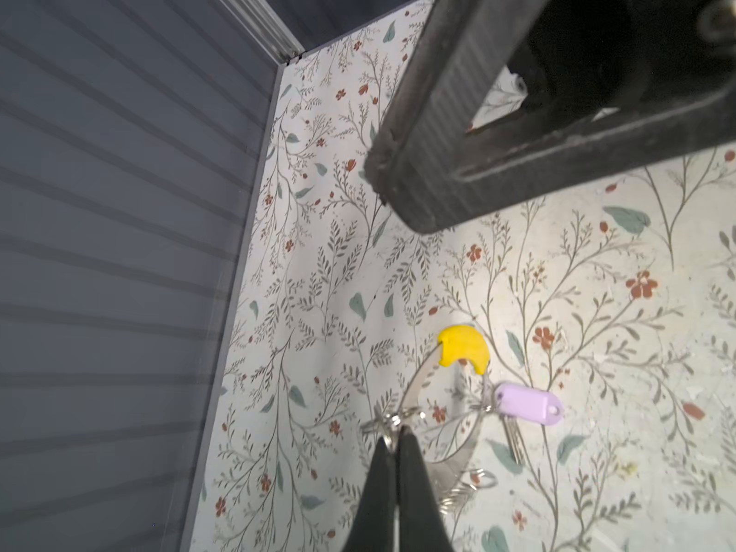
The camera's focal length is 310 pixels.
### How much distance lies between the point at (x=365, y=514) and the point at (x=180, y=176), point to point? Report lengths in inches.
Approx. 19.1 inches.

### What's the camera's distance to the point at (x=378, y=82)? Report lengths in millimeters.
Approx. 410 millimeters.

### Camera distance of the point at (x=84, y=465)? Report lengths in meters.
Approx. 0.354 meters.

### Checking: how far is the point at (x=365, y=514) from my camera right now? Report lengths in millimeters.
Approx. 66 millimeters.

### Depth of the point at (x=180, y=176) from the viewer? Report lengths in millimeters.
Approx. 443 millimeters.

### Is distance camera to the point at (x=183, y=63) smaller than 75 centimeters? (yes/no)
Yes.

